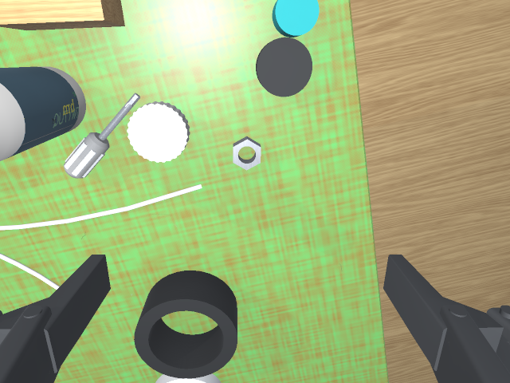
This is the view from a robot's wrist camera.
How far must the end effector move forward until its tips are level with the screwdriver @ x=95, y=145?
17.9 centimetres.

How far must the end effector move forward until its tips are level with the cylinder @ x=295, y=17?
17.9 centimetres.

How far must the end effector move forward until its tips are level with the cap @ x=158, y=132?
18.5 centimetres.

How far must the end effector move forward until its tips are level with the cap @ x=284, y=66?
18.8 centimetres.

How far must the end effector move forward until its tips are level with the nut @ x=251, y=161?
19.4 centimetres.

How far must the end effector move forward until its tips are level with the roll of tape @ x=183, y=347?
18.8 centimetres.

